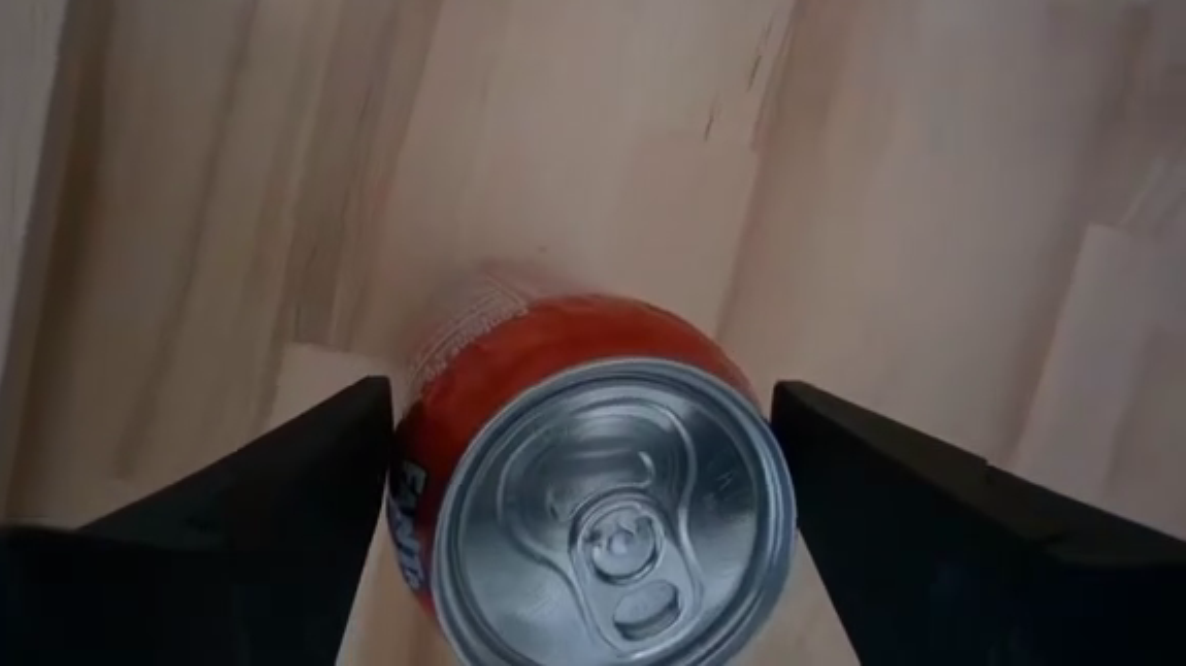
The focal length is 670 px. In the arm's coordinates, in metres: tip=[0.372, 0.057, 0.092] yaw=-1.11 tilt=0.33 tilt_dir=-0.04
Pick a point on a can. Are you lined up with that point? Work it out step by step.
Can: at (590, 504)
Spot straight below the gripper: (600, 417)
Error right in the image ≈ -0.006 m
Error up in the image ≈ -0.008 m
Image right, in the arm's axes = (cos(yaw), sin(yaw)) = (cos(-1.11), sin(-1.11)) = (0.445, -0.896)
Image up, in the arm's axes = (-sin(yaw), cos(yaw)) = (0.896, 0.445)
Move = error right × image right + error up × image up = -0.006 × (0.445, -0.896) + (-0.008) × (0.896, 0.445) = (-0.010, 0.002) m
New position = tip + move = (0.372, 0.057) + (-0.010, 0.002) = (0.362, 0.059) m
Distance to move = √((-0.010)² + 0.002²) = 0.010 m
Lined up (within 0.02 m)? 0.010 < 0.02, so yes
